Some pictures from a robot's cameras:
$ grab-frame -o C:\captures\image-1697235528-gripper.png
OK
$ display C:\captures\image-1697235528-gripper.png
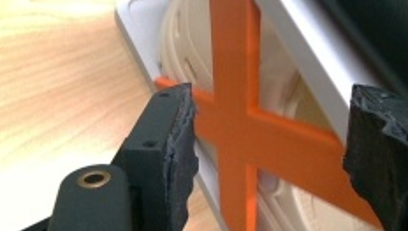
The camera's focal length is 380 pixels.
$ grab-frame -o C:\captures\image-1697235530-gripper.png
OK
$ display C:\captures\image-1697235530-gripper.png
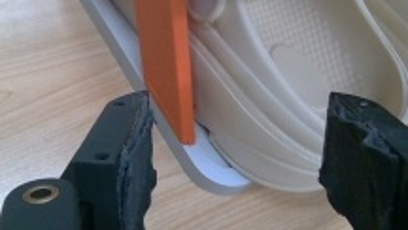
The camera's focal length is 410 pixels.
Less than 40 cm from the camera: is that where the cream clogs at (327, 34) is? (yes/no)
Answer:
Yes
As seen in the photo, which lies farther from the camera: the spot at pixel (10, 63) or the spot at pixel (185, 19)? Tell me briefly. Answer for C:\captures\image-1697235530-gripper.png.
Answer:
The spot at pixel (10, 63) is further away.
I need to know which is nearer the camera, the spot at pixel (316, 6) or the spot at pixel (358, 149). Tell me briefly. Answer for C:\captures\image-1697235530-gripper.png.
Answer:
the spot at pixel (358, 149)
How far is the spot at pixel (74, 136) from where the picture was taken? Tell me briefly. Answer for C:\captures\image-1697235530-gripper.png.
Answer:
Estimated at 19.0 cm.
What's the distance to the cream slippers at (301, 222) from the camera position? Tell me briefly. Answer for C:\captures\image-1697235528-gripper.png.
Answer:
Close to 22.0 cm.
